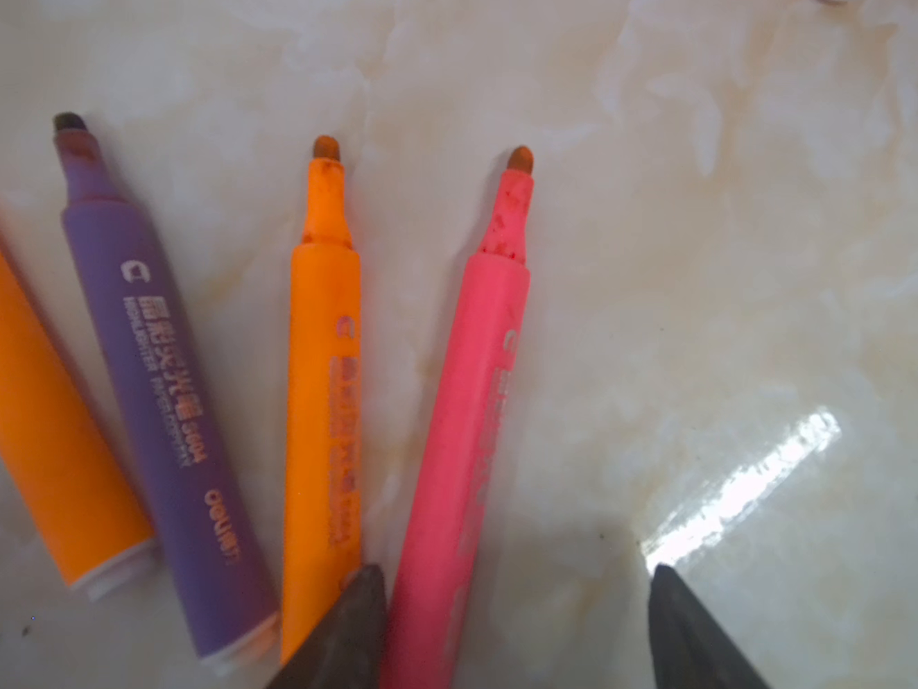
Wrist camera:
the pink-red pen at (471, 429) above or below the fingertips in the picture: above
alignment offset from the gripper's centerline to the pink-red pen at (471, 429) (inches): left 0.3 and up 1.1
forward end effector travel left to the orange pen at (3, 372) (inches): 0.9
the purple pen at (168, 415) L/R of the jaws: left
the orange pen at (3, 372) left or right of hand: left
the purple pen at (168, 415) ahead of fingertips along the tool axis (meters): 0.019
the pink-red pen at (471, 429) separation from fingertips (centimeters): 3.2
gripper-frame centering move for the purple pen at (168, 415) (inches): left 2.8 and up 1.1
